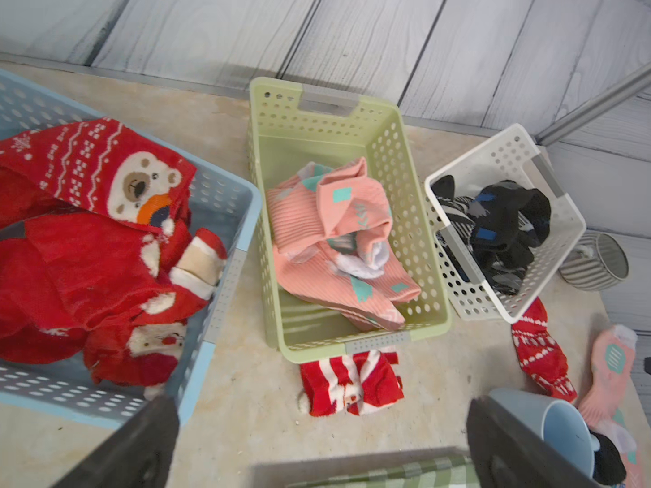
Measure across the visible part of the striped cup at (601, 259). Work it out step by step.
Actual size ≈ 10.9 cm
Opposite edges: (579, 289), (616, 240)
Size in pixels = sqrt((616 - 579)^2 + (289 - 240)^2) = 61 px
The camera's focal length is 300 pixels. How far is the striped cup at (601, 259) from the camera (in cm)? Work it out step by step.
Distance = focal length * actual size / size in pixels = 300 * 10.9 / 61 = 53.6 cm
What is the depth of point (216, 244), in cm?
29.7
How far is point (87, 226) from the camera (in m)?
0.258
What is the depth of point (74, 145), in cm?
25.4
